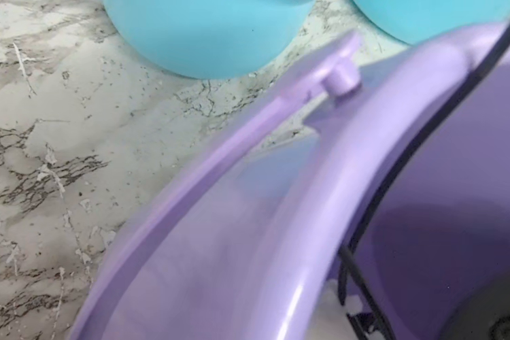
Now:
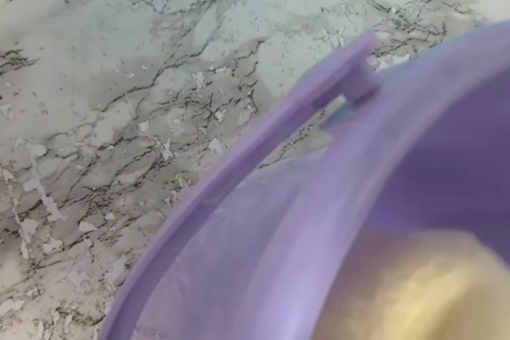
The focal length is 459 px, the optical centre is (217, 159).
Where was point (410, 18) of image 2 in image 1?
hidden
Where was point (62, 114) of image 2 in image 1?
[129, 205]
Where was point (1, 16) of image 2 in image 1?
[80, 130]
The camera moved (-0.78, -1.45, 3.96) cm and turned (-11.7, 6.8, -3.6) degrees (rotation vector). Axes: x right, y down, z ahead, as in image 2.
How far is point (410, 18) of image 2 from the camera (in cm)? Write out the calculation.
In image 1: hidden, so can't triangulate
Depth ≈ 37.4 cm
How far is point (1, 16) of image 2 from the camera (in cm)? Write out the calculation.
In image 1: (80, 130)
Lens distortion: small, but non-square pixels can throw off triangulation
Depth ≈ 25.8 cm
